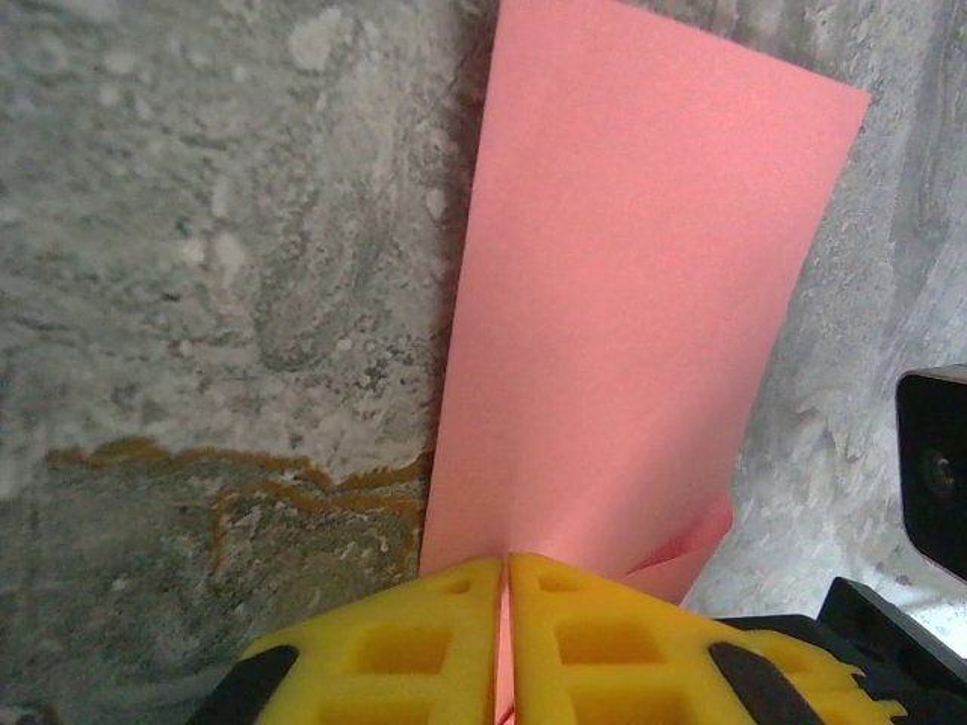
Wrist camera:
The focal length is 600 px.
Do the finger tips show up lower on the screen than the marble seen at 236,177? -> yes
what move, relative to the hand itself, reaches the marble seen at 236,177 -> left 21 mm, up 65 mm and back 21 mm
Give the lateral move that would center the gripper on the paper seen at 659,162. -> right 21 mm
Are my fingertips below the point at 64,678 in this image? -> no
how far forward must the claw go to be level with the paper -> about 16 mm
